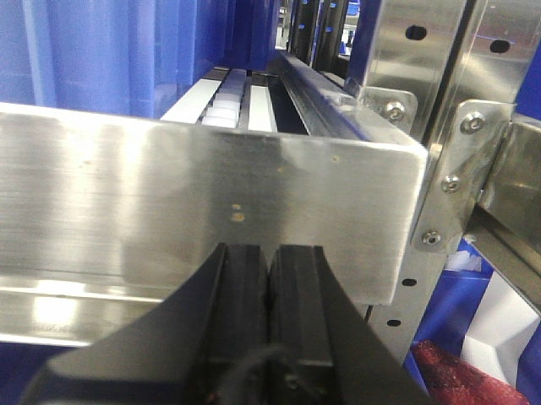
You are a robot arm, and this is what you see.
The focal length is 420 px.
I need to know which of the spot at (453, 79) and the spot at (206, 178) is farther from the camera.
It would be the spot at (453, 79).
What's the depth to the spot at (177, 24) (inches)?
Estimated at 10.7 inches.
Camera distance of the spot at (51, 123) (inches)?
6.3 inches, roughly.
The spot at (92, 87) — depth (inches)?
It's roughly 7.8 inches from the lens.
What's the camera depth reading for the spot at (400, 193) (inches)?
Maybe 7.0 inches.
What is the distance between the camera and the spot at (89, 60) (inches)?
Roughly 7.6 inches.
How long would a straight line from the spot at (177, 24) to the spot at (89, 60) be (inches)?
Roughly 3.8 inches.
